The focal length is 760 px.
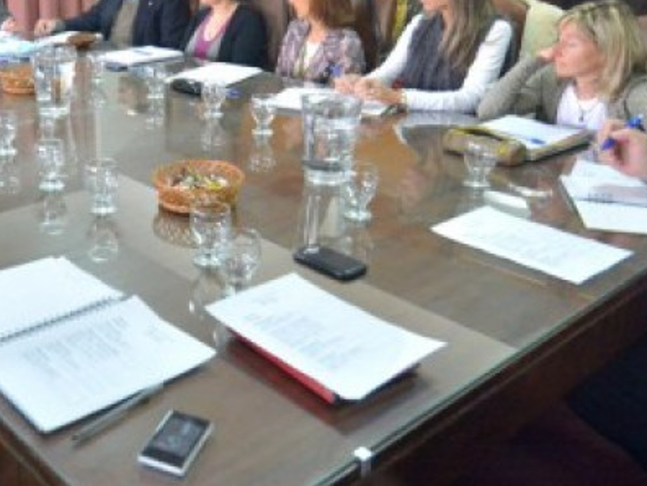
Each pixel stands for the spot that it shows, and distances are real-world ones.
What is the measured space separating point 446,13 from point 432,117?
58cm

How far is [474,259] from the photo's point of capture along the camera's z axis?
56.6 inches

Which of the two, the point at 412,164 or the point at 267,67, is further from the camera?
the point at 267,67

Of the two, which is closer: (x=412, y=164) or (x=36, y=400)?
(x=36, y=400)

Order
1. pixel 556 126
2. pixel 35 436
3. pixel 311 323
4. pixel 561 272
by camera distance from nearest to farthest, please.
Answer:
pixel 35 436 < pixel 311 323 < pixel 561 272 < pixel 556 126

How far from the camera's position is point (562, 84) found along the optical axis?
256 cm

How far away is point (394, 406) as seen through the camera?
3.33 ft

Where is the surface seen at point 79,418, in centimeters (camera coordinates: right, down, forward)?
(-29, 21, 89)

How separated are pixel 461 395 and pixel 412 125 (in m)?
1.31

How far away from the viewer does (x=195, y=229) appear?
4.35 ft

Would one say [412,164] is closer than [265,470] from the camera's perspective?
No

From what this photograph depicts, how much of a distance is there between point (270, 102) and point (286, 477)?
152cm

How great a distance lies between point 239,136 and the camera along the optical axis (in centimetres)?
202

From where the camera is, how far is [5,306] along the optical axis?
107cm

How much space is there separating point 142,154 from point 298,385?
3.18ft

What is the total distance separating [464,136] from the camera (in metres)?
1.97

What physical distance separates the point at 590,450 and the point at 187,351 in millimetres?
1390

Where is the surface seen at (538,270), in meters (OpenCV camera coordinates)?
(0.33, 0.04, 1.42)

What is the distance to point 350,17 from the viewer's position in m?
2.92

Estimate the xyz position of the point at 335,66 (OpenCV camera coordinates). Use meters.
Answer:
(0.03, -0.66, 2.88)

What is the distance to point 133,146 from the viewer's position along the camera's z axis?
6.15 ft

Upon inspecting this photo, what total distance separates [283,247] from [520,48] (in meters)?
2.19

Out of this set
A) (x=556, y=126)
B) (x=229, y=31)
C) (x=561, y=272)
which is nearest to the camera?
(x=561, y=272)
